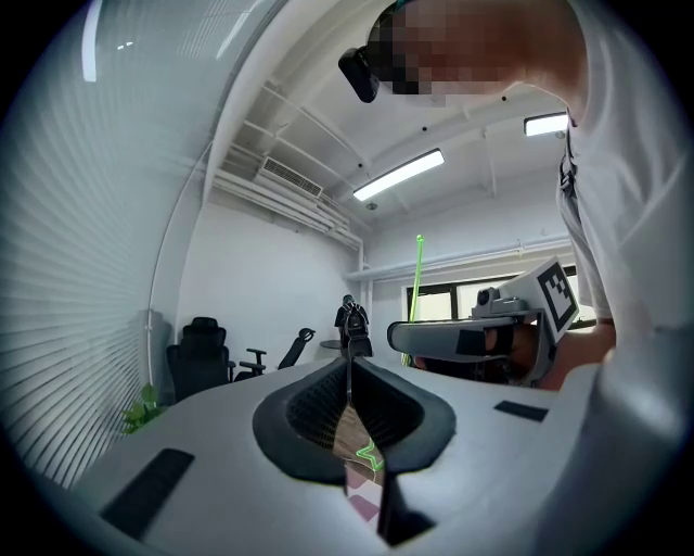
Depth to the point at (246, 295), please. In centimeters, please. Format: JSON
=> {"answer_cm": 202}
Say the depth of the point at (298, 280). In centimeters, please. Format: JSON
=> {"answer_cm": 270}
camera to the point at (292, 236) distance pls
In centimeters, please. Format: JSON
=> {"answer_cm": 275}
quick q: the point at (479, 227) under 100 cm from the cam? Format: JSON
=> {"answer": false}
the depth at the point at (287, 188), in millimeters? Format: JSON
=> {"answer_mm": 2085}
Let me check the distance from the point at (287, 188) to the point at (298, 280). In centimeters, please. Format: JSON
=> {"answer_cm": 147}
